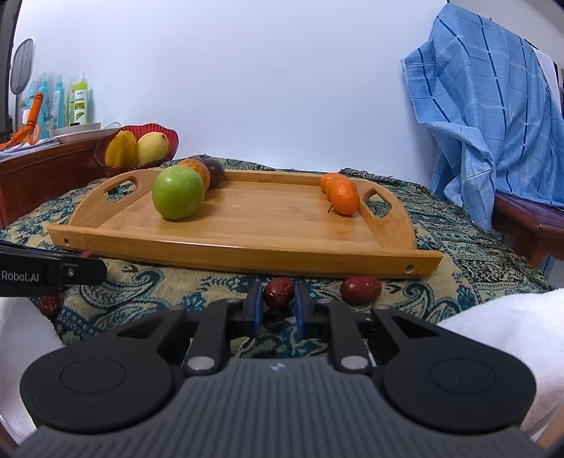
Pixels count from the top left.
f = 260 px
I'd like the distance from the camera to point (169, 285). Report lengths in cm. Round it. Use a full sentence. Seen from the camera, point (169, 285) lies at a depth of 19 cm.
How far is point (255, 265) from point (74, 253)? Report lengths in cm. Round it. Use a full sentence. The segment joining point (255, 265) and point (74, 253) has a length of 19 cm.
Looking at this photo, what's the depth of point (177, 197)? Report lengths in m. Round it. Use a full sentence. The distance from the camera to point (177, 197) is 0.25 m.
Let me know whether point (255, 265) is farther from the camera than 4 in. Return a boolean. True
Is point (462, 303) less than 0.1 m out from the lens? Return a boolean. False
